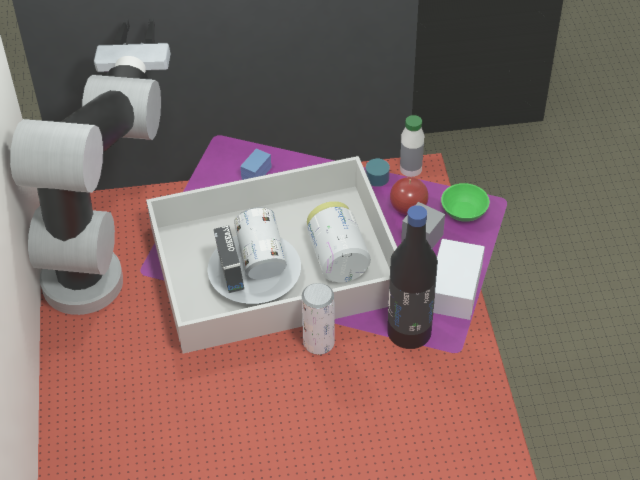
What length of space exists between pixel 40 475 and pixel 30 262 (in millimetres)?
365

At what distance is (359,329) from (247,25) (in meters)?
0.737

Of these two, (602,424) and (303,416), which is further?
(602,424)

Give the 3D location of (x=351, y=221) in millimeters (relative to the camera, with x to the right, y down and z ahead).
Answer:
(56, -33, 2171)

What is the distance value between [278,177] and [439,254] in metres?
0.337

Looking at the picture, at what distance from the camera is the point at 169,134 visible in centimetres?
269.1

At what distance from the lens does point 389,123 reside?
9.053ft

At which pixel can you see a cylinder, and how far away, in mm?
(378, 172), 2321 mm

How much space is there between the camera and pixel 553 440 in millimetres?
2922

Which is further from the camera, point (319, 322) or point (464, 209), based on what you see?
point (464, 209)

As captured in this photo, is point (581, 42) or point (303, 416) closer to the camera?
point (303, 416)

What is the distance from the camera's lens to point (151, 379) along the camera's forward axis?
205.0cm

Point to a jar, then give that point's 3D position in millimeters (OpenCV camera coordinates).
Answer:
(337,242), at (30, 4, 2126)

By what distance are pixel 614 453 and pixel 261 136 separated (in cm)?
111.6

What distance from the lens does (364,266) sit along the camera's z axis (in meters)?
2.154

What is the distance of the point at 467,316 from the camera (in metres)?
2.118

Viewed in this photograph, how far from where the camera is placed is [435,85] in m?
3.483

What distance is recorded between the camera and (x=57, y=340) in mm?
2107

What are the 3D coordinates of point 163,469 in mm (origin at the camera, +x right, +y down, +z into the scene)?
(-247, 362, 1936)
